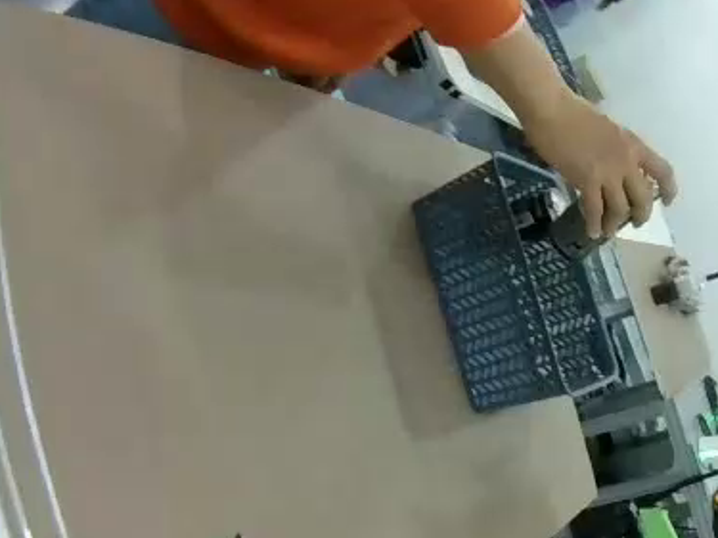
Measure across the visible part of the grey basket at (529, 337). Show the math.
Real span ~ 27.7 cm
Edge pixels: (477, 169), (548, 398)
Span in pixels = sqrt((548 - 477)**2 + (398 - 169)**2) = 240 px
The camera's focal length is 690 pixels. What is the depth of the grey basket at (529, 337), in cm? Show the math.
Distance from the camera = focal length * real span / span in pixels = 690 * 27.7 / 240 = 79.6 cm
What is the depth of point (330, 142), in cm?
74.4
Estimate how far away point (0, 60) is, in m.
0.409
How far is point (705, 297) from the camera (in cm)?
391.7
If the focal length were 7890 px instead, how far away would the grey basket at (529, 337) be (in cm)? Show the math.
Distance from the camera = focal length * real span / span in pixels = 7890 * 27.7 / 240 = 910.6 cm
